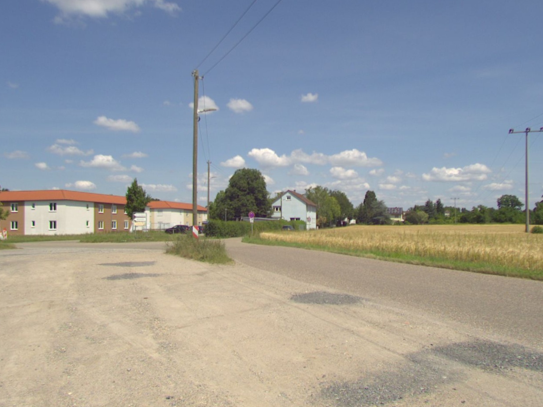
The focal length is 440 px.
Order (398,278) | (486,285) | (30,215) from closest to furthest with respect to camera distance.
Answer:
(486,285)
(398,278)
(30,215)

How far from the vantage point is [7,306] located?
325 inches

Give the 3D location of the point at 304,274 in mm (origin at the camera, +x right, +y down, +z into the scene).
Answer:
(898, 1906, 12138)

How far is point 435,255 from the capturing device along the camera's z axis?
15795 mm

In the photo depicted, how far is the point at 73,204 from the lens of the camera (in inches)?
2744

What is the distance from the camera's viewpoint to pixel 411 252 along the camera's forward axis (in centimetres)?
1685

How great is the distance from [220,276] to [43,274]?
6.00 metres

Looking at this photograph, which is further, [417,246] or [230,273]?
[417,246]

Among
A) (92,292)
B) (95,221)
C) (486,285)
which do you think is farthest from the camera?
(95,221)

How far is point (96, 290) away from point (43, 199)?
2649 inches

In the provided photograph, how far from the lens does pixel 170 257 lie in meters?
19.2

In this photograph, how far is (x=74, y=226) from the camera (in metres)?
69.9

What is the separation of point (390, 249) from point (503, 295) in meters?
10.3

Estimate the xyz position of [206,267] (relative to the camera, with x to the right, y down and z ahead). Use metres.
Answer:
(-2.21, 2.12, 14.77)

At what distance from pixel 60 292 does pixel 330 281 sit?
20.5 ft

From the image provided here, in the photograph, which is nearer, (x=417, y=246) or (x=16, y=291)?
(x=16, y=291)

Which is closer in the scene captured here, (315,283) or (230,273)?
(315,283)

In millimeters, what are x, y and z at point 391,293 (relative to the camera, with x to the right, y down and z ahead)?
(2354, 1742, 8681)

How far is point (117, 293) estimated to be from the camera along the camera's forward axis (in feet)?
31.7

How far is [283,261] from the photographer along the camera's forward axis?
622 inches

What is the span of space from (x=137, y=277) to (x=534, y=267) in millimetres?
11099

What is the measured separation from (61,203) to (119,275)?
203ft

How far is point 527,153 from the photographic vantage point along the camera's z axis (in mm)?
54053
